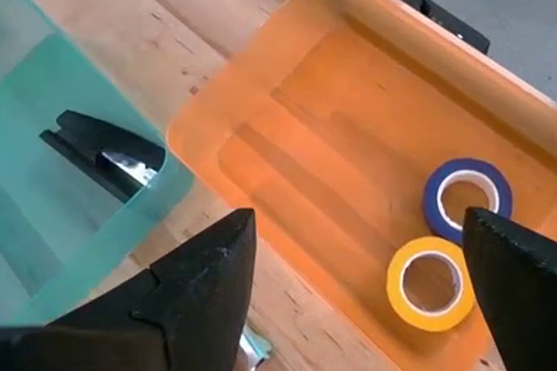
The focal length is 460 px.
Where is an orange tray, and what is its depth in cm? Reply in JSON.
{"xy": [329, 105], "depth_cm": 38.7}
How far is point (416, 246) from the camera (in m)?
0.317
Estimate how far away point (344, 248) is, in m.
0.351
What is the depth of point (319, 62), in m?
0.399
